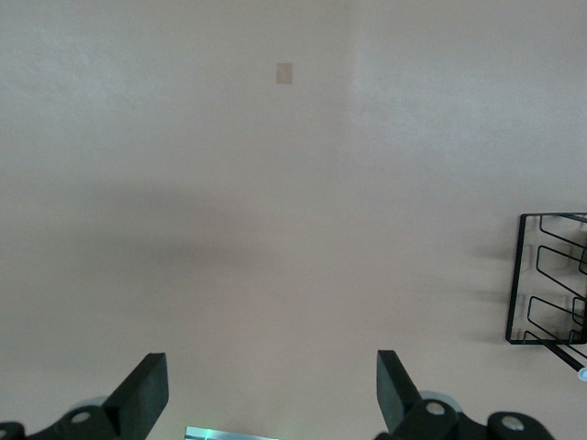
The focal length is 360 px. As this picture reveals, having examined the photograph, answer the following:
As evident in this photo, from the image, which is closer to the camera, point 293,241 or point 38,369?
point 293,241

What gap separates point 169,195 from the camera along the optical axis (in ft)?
1.85

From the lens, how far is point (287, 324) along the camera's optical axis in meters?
0.61

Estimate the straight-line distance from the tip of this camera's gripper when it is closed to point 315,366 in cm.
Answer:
49.9

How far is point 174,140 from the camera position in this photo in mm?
545

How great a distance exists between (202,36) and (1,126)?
343 mm

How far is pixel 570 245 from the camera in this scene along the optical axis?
1.874 feet

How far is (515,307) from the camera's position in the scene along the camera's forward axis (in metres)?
0.59

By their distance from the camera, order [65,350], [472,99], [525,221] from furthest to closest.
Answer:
[65,350], [525,221], [472,99]

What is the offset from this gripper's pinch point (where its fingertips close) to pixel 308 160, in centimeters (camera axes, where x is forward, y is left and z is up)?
(38.4, -2.9, 16.0)

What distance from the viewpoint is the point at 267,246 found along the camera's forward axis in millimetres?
579

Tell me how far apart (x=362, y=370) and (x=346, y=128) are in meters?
0.41

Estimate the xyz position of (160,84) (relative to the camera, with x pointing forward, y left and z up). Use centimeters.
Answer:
(52.7, 20.3, 20.8)

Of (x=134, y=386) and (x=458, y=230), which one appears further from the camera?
(x=458, y=230)

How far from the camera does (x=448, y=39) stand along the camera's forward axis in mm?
508

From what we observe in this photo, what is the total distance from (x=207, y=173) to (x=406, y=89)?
327 mm

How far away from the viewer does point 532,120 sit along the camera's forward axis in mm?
531

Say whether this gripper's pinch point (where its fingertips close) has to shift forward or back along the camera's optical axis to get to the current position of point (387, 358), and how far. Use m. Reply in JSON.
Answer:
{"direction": "back", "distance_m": 0.026}

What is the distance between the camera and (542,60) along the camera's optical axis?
0.51 m

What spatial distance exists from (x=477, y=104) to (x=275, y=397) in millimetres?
592

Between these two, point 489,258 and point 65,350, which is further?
point 65,350

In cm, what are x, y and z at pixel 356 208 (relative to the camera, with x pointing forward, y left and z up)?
(56.4, -9.5, 2.4)

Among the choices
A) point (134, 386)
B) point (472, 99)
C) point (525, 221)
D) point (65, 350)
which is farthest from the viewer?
point (65, 350)

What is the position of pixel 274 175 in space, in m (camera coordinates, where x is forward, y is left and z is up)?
(0.554, 0.034, 0.075)

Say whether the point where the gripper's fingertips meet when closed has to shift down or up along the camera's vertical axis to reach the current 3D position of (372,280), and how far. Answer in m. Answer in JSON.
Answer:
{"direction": "down", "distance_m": 0.031}

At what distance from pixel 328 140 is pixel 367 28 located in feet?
0.54

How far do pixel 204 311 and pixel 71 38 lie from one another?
462 mm
